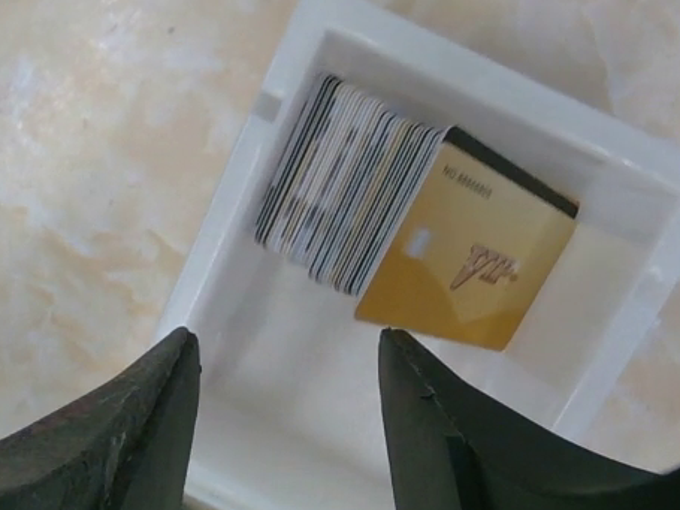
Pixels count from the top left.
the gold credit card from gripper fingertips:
77 mm
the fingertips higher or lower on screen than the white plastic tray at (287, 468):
higher
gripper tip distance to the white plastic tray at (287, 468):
120 mm
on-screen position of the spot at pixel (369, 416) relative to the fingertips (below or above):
below
